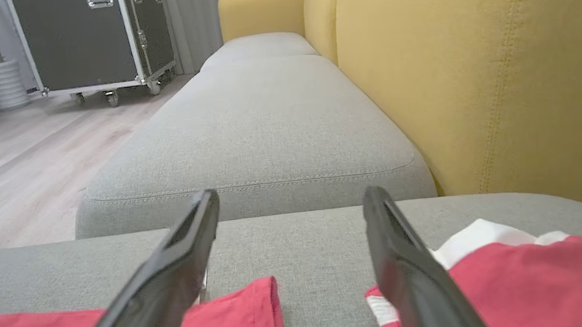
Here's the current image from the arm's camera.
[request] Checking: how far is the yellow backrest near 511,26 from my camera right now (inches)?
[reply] Maybe 16.2 in.
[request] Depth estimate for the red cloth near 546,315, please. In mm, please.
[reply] The depth is 165 mm.
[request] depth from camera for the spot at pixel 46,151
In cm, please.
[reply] The spot at pixel 46,151 sits about 177.8 cm away.
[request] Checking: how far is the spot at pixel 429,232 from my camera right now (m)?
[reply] Depth: 0.313 m.
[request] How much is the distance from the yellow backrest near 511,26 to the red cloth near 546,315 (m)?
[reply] Roughly 0.363 m in a straight line.
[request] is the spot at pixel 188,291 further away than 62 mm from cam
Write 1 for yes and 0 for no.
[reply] 1
